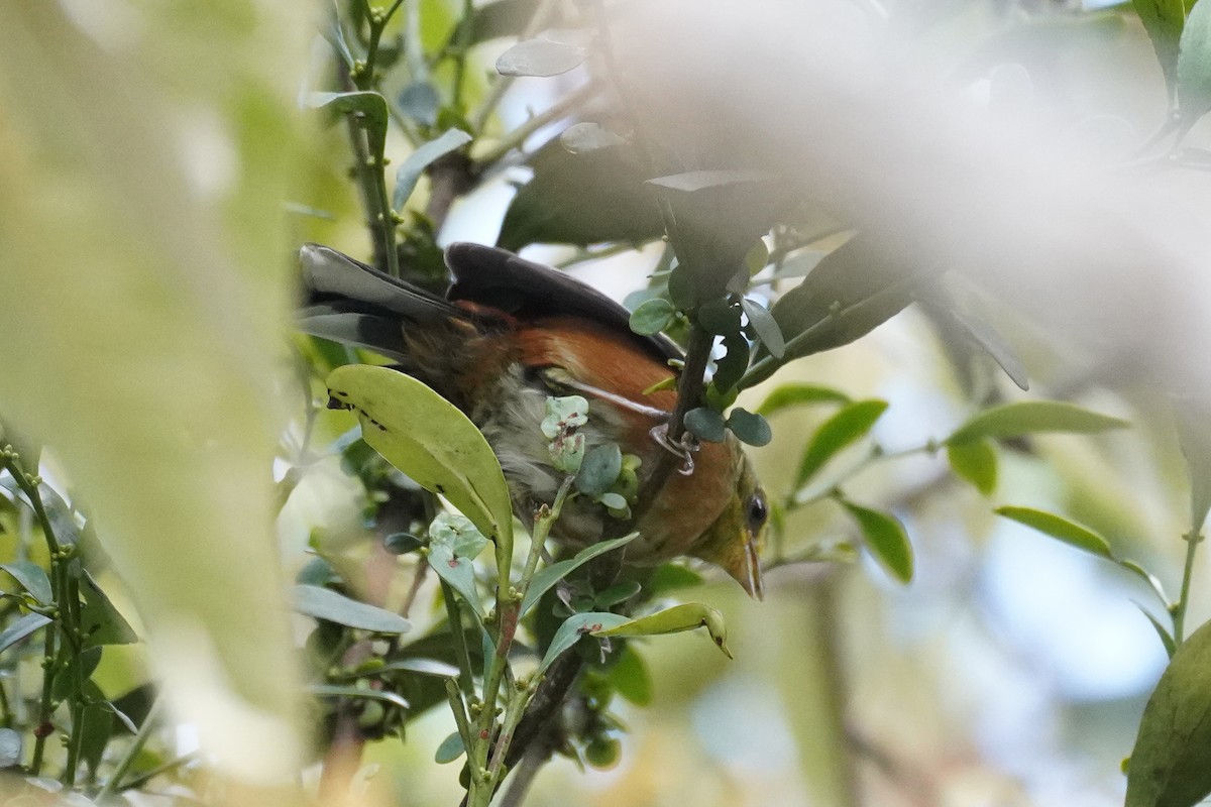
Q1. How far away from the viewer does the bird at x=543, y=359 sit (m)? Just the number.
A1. 0.458

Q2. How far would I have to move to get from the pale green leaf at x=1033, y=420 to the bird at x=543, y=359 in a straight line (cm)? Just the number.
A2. 13.7

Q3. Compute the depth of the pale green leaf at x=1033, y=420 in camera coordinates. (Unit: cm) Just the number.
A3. 38.5

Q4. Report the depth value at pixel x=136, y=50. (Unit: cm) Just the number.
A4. 19.3

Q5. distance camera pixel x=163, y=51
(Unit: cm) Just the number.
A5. 19.3

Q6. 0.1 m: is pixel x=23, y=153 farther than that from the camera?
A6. Yes

